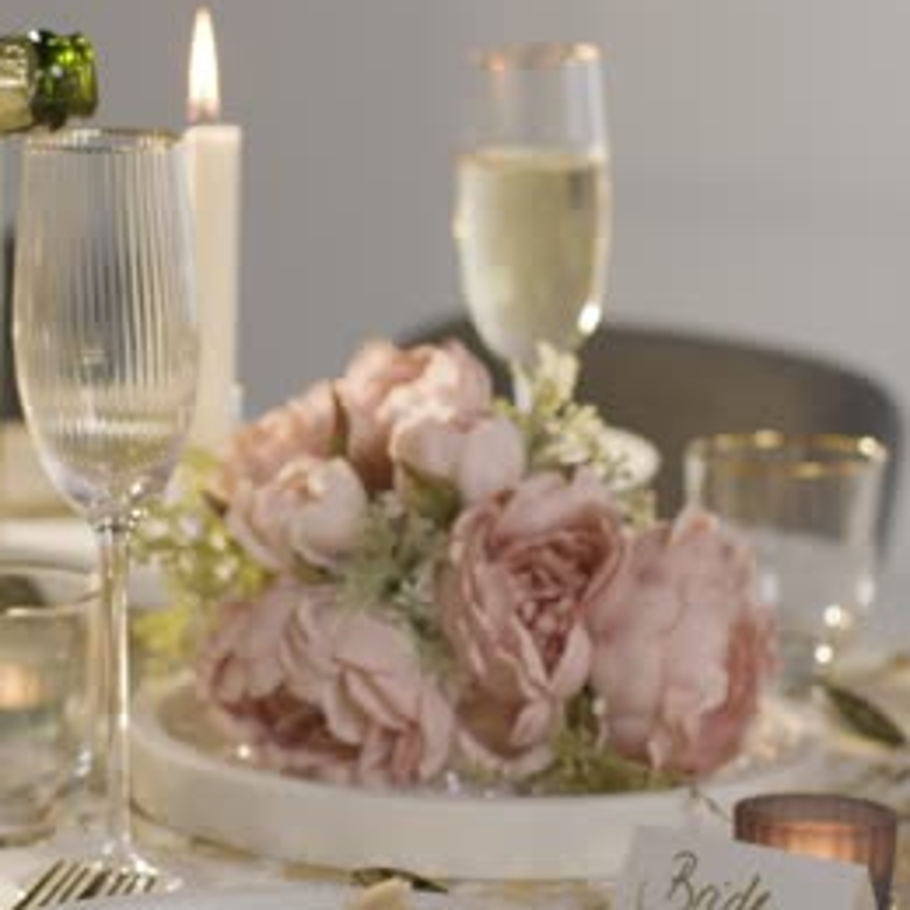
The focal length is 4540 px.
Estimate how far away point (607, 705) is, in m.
1.735
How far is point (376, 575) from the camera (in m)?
1.725
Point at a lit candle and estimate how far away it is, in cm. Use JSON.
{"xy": [215, 239], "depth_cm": 187.0}
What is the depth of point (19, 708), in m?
1.746
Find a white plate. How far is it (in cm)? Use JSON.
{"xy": [418, 813], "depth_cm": 170.2}
